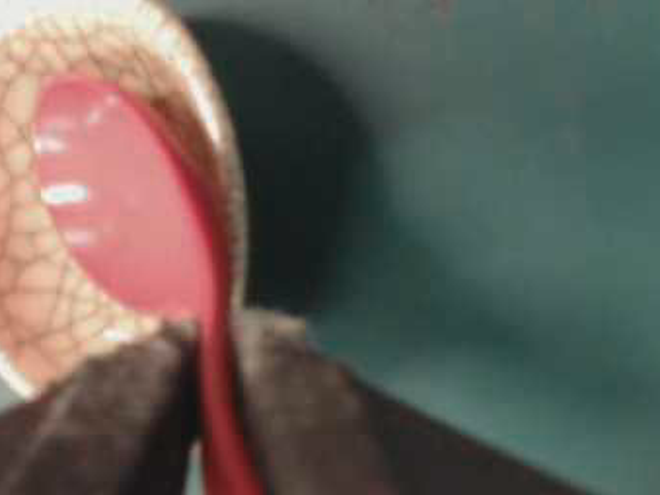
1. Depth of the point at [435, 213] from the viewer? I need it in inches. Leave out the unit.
8.2
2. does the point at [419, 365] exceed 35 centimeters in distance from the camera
No.
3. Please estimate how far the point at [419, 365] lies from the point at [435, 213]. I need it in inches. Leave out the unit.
1.0
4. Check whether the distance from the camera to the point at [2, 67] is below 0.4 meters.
Yes.
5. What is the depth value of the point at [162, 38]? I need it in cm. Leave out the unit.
19.5
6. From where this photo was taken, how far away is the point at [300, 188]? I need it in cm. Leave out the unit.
21.4
